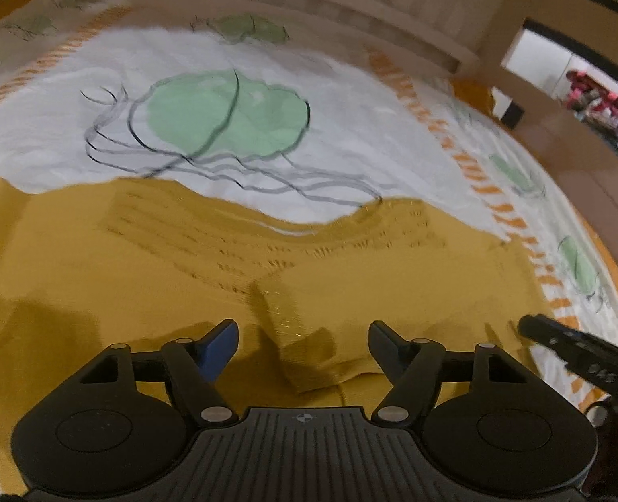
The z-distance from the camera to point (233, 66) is 448 mm.
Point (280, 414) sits 61 mm from the camera.
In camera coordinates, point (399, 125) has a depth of 466 mm.
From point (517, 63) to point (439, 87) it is 558 mm.
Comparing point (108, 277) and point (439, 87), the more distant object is point (439, 87).
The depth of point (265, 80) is 431 mm.
